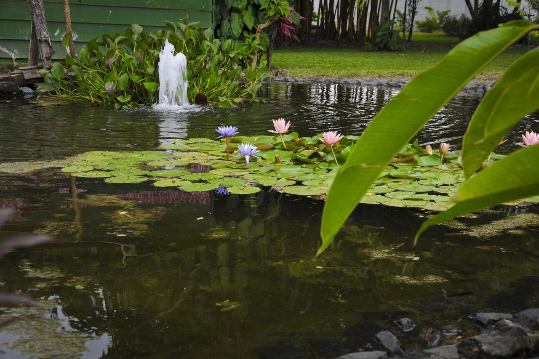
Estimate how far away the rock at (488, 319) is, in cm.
124.6
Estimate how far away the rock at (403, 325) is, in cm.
124.4
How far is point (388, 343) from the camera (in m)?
1.135
